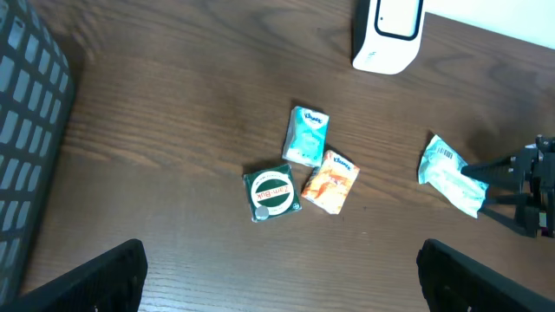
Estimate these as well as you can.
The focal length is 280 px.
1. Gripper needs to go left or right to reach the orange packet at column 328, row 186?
right
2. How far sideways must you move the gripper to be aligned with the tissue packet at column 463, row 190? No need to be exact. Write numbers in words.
right: two hundred eighty millimetres
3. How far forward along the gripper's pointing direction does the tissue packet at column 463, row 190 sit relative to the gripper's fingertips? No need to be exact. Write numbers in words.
two hundred ninety millimetres
